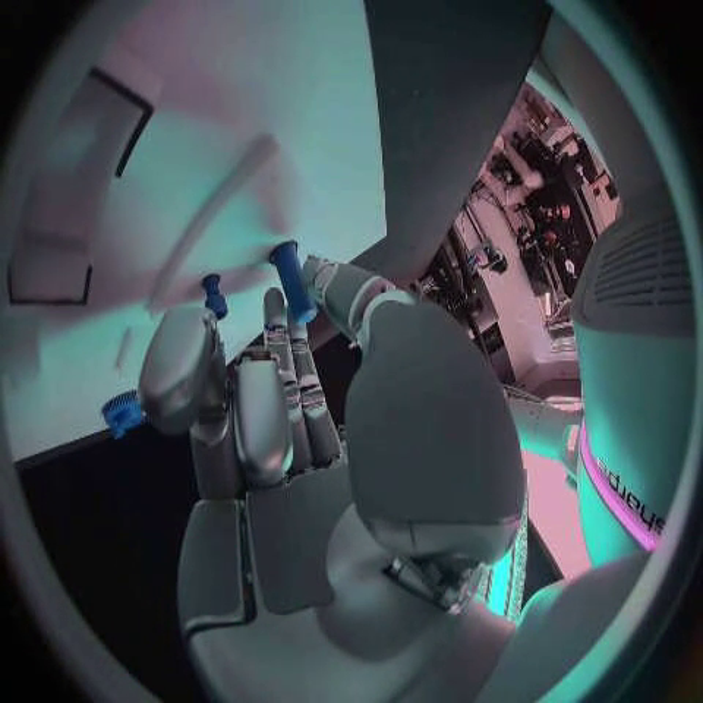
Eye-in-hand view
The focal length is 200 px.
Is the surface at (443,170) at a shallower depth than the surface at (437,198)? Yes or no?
yes
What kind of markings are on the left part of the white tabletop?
There are black L-shaped and bracket-like corner lines on it.
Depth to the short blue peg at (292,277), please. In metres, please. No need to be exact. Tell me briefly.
0.12 meters.
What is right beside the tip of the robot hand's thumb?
A blue cylindrical peg with a wider end is right beside the thumb tip.
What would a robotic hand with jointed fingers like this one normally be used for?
It is normally used for grasping and handling objects.
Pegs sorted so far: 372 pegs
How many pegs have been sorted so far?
So far, 372 pegs have been sorted.
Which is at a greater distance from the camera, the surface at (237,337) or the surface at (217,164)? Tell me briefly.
The surface at (237,337) is more distant.
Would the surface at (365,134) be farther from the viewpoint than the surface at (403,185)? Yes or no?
no
